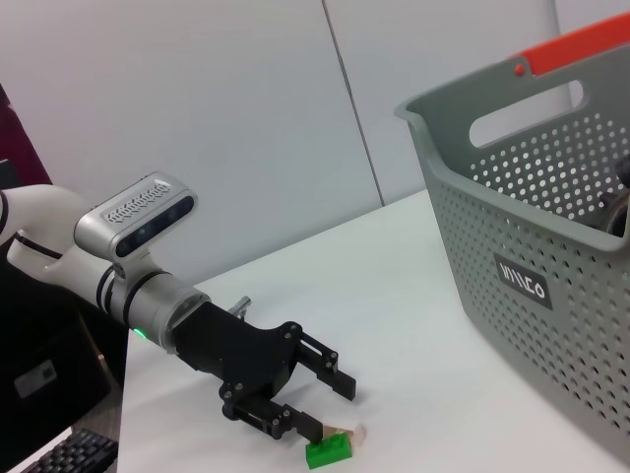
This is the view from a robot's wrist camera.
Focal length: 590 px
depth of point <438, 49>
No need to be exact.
824 mm
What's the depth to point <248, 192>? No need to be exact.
823 mm
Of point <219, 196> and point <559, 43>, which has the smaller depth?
Point <559, 43>
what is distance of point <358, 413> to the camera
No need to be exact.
469 mm
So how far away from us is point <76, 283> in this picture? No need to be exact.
513 mm
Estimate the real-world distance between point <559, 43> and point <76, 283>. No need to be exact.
459 mm
